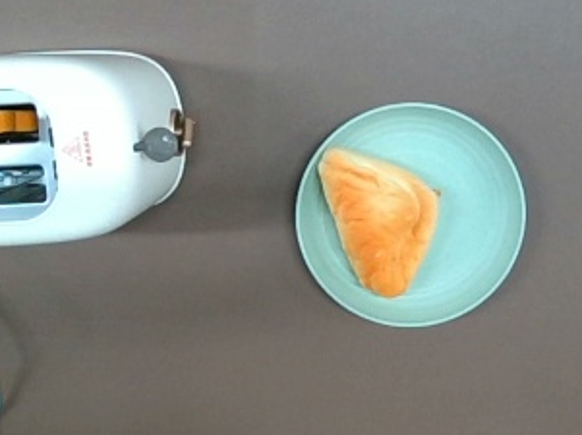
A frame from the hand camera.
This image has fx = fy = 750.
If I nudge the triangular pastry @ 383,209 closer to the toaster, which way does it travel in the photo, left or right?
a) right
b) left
b
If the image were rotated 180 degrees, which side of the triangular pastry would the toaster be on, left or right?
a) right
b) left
a
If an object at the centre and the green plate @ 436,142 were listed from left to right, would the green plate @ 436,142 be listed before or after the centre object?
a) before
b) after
b
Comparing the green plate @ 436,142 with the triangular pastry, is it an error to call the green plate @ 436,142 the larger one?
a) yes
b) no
b
